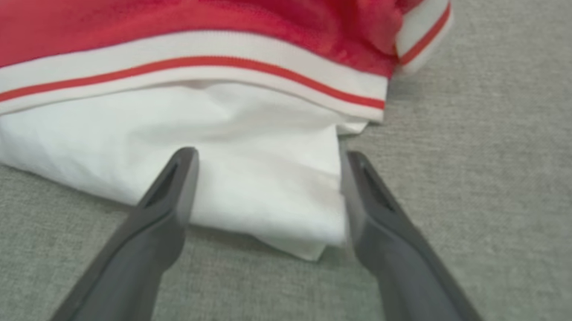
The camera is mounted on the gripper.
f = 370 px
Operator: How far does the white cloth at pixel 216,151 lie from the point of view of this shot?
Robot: 118 millimeters.
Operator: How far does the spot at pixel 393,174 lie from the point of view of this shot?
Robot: 122 millimeters.
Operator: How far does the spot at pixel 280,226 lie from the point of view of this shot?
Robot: 105 millimeters.
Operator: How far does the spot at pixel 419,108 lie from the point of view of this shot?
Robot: 138 millimeters.
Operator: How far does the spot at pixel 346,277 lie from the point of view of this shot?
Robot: 105 millimeters.
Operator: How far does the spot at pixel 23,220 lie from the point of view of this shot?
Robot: 121 millimeters.
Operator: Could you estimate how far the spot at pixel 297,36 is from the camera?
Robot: 119 millimeters.
